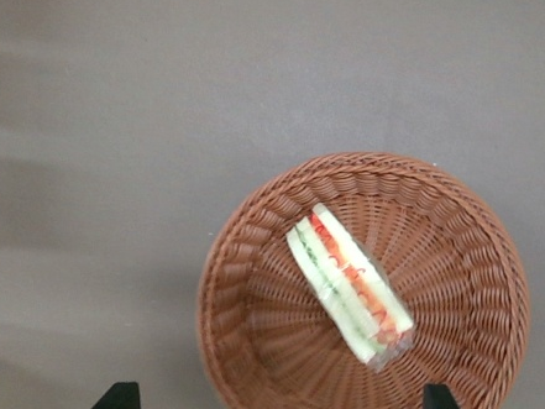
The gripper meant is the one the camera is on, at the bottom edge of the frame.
The distance separating the round reddish-brown wicker basket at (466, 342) from the fingertips is 33.8 cm.
The remaining forward travel before the fingers are even with the sandwich is 20.7 cm.
The lateral correction needed for the sandwich is to the right.
